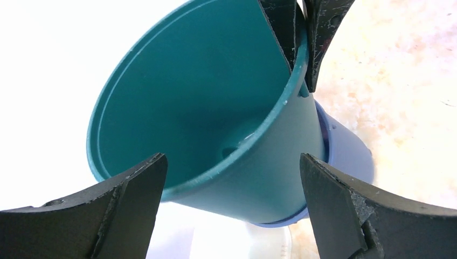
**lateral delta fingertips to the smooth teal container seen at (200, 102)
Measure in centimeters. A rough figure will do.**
left by 5

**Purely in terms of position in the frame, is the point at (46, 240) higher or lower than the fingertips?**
lower

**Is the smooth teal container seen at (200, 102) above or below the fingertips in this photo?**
above

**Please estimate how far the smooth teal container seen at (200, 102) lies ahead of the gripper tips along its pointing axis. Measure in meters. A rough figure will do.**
0.20

